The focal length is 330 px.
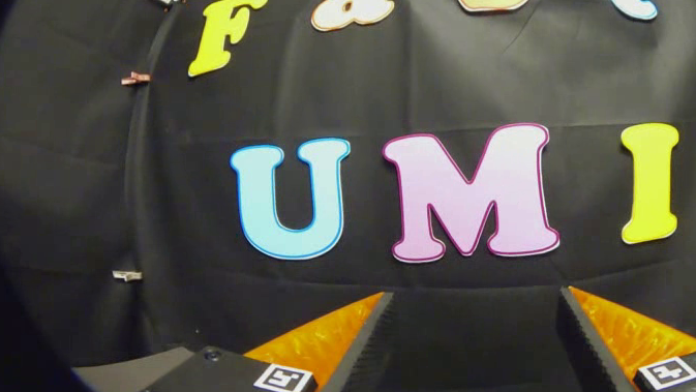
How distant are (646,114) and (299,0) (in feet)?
3.104

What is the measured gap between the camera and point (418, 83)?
2.070ft

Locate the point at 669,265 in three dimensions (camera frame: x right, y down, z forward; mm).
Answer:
(608, 201, 422)

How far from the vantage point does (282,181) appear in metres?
0.751

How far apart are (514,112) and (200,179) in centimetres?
80.9

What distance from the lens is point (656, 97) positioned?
0.441 metres

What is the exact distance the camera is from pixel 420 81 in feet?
2.065

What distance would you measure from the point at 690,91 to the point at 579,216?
45.3 centimetres

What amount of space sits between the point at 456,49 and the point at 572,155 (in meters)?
0.350

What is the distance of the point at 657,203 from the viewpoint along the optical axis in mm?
442

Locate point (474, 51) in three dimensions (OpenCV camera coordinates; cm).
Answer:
(24.4, -34.4, 59.1)

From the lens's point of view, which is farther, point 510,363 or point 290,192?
point 290,192

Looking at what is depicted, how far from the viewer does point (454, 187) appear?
23.45 inches

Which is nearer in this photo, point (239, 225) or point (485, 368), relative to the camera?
point (485, 368)

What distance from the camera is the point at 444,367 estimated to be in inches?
23.61

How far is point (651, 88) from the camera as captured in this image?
17.59 inches

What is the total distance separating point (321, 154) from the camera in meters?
0.713

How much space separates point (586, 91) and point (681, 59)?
30.5cm

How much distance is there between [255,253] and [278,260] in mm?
69

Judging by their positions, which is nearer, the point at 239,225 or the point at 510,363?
the point at 510,363

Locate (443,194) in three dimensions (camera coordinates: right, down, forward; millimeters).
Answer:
(176, -1, 604)
